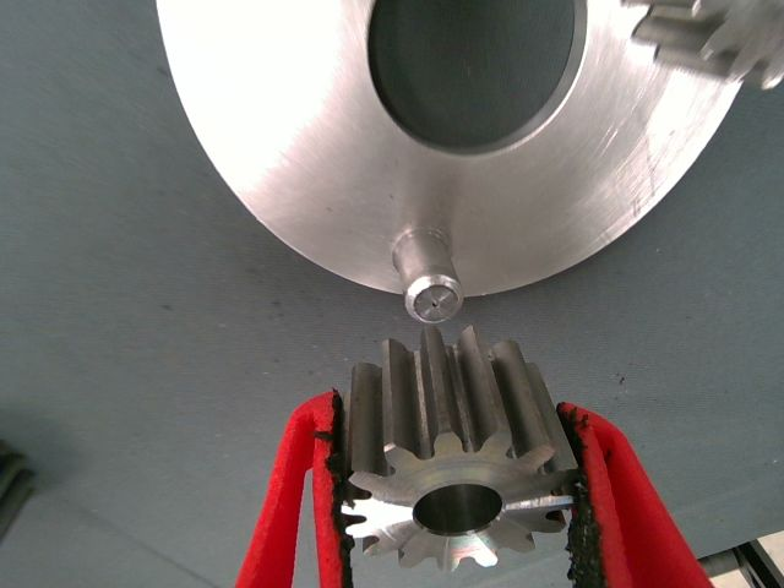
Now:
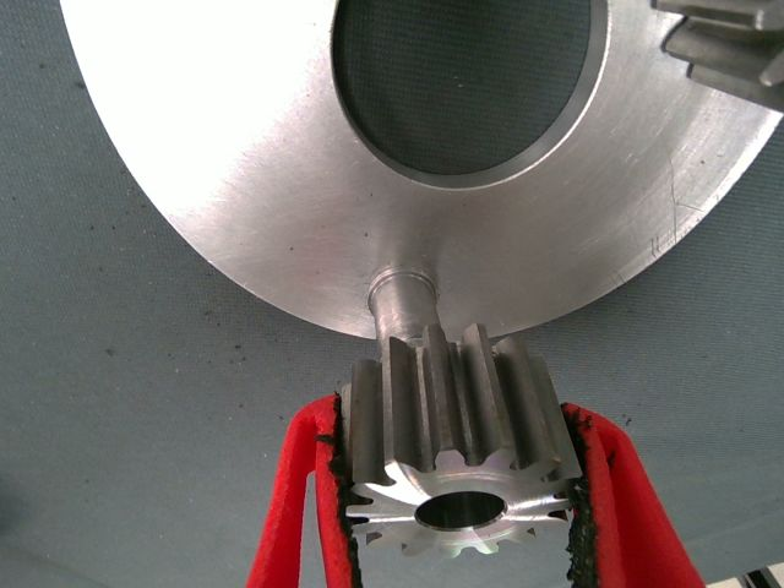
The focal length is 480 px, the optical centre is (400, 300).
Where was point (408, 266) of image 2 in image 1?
[427, 225]
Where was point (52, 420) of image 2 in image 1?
[110, 373]
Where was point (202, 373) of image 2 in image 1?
[244, 327]
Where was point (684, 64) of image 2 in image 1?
[651, 49]
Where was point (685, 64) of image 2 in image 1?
[652, 49]
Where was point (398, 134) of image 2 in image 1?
[418, 111]
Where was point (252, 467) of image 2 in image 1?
[283, 422]
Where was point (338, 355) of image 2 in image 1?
[363, 312]
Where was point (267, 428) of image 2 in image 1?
[298, 382]
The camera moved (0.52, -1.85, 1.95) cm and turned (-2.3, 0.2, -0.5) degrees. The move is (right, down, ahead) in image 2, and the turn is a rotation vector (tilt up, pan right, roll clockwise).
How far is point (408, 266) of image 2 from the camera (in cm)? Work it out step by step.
Match in image 1: (427, 225)
Lens distortion: small
With the camera's turn undone = (427, 225) rotated by (2.3, -0.2, 0.5) degrees = (426, 205)
Disparity in y = 205 - 266 = -61 px
Pixels from centre = 205 - 300 = -95 px
Depth = (focal length * move down - pixels from centre * move ahead) / disparity = (480 * (-1.85) - (-95) * 1.95) / (-61) = (-888 - (-185.25)) / (-61) = -702.75 / (-61) = 11.5 cm
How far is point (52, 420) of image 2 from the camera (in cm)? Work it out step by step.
Match in image 1: (110, 373)
Lens distortion: small
With the camera's turn undone = (110, 373) rotated by (2.3, -0.2, 0.5) degrees = (109, 351)
Disparity in y = 351 - 420 = -69 px
Pixels from centre = 351 - 300 = 51 px
Depth = (focal length * move down - pixels from centre * move ahead) / disparity = (480 * (-1.85) - 51 * 1.95) / (-69) = (-888 - 99.45) / (-69) = -987.45 / (-69) = 14.3 cm
